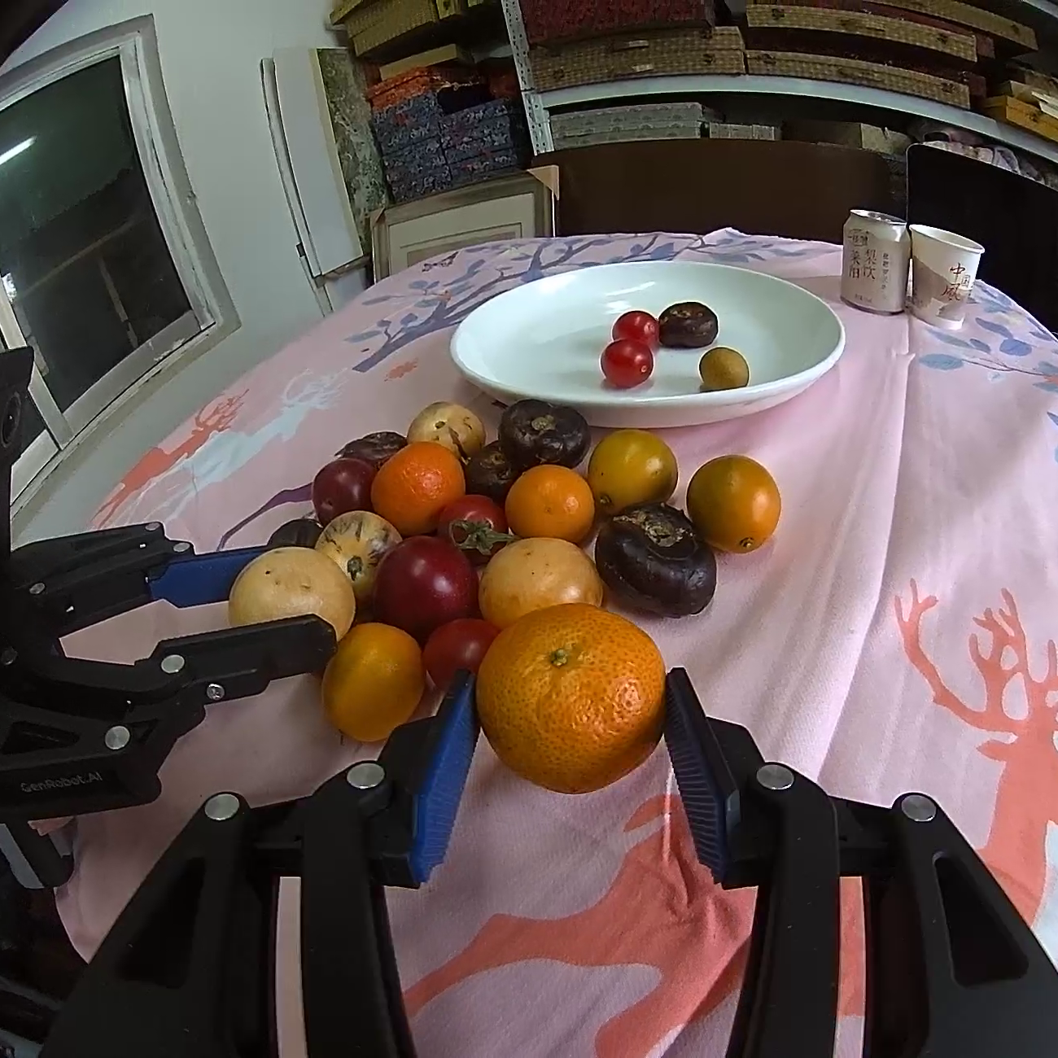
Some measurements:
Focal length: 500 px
Reading the image from right to left, which do you come to first, the orange at 571,681 or the paper cup?
the paper cup
If I drag the paper cup straight toward the orange at 571,681, which way does it move in the image, left or right?
left
For the paper cup and the orange at 571,681 to be equally far from the camera by moving only the paper cup, should the paper cup go away from the camera or toward the camera?
toward the camera
Using the usual image convention with the origin at the top-left corner, which has a smaller row index: the orange at 571,681 or the paper cup?
the paper cup
In top-left-origin pixel coordinates, is the y of the tan round fruit at 286,582 minus the y of the paper cup negative or positive?
positive
